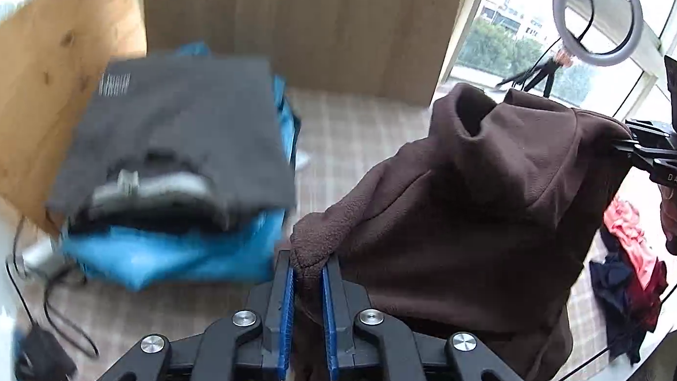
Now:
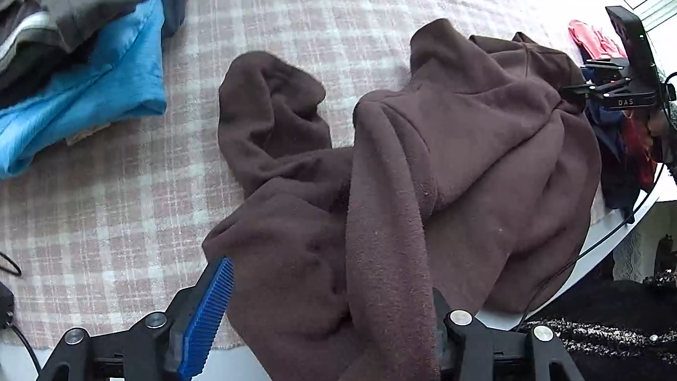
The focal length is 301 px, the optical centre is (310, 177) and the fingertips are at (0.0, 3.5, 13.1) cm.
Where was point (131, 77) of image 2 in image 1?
[261, 256]
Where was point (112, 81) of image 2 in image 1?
[245, 254]
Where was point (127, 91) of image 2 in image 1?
[256, 266]
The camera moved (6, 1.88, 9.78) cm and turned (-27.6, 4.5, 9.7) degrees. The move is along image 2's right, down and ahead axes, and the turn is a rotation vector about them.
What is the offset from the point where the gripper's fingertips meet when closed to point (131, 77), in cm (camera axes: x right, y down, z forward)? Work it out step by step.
Match in image 1: (261, 256)
Lens distortion: too large to triangulate
Depth by eye ≈ 17.6 cm
Right of the camera ≈ -12.6 cm
Down from the camera ≈ -7.1 cm
Offset = (right, down, depth) - fingertips = (-12.6, -7.1, 17.6) - (0.0, 3.5, 13.1) = (-12.6, -10.6, 4.5) cm
Would closing now pinch that exact spot? no
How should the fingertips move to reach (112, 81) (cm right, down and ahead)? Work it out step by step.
Match in image 1: (245, 254)
Lens distortion: too large to triangulate
Depth by eye ≈ 17.1 cm
Right of the camera ≈ -14.0 cm
Down from the camera ≈ -6.8 cm
Offset = (right, down, depth) - fingertips = (-14.0, -6.8, 17.1) - (0.0, 3.5, 13.1) = (-14.0, -10.3, 4.0) cm
Would closing now pinch that exact spot? no
